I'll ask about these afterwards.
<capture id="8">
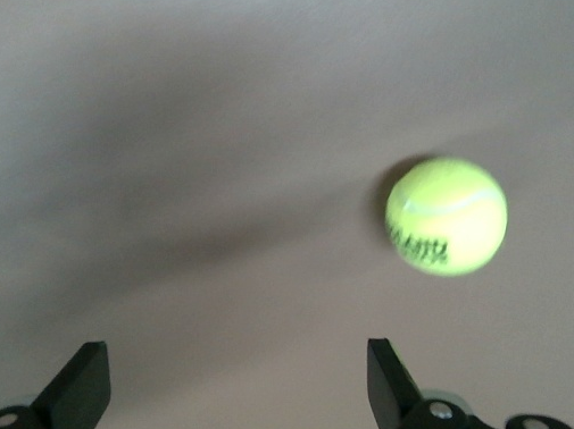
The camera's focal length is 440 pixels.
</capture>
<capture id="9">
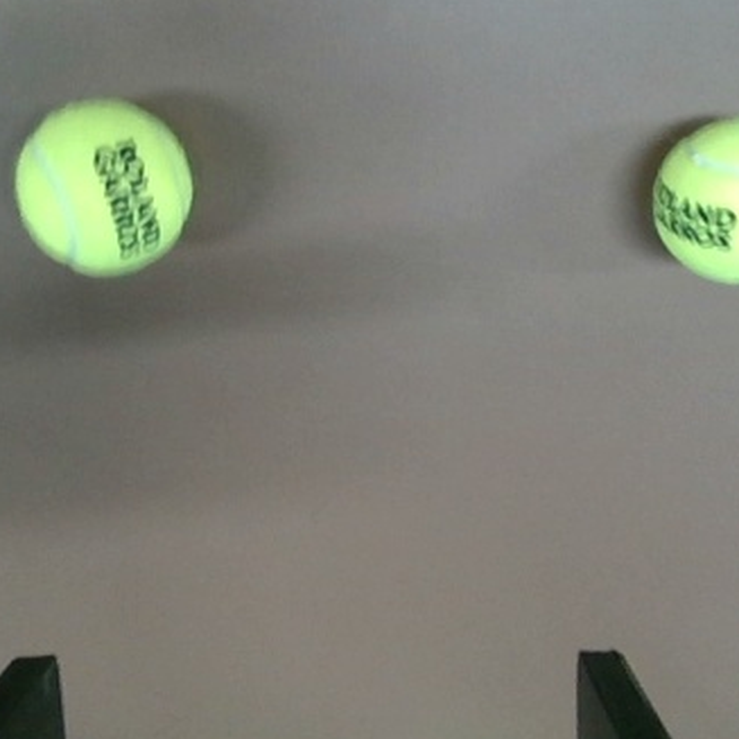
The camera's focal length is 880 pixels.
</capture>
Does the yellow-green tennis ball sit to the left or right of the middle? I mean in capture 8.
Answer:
right
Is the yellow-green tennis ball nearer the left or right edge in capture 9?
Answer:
left
